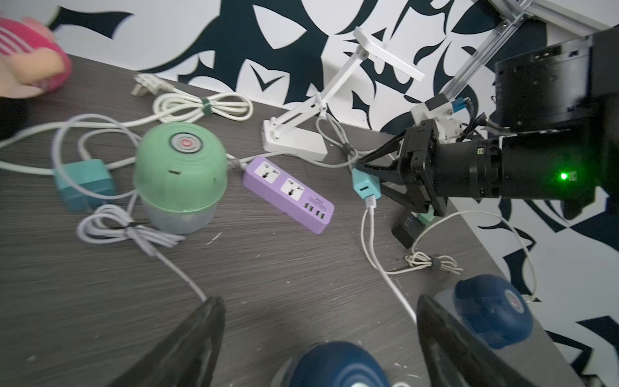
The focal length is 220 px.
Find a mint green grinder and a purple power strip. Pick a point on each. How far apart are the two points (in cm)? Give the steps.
Mint green grinder: at (181, 165), depth ≈ 20.3 cm
Purple power strip: at (267, 180), depth ≈ 35.0 cm
Difference across the image ≈ 5.0 cm
Depth difference = 35.0 − 20.3 = 14.7 cm
Straight-line distance = √(difference across the image² + depth difference²) = √(5.0² + 14.7²) = 15.5 cm
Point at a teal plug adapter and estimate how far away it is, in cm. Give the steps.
Position in the image: (366, 183)
Edges: (352, 184), (379, 183)
Apparent size = √((379 − 352)² + (184 − 183)²) = 27 px
Real size ≈ 3.7 cm
Depth = focal length × real size / apparent size = 220 × 3.7 / 27 = 30.1 cm
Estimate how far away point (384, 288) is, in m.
0.366
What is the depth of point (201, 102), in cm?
39.6
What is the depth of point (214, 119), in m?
0.425
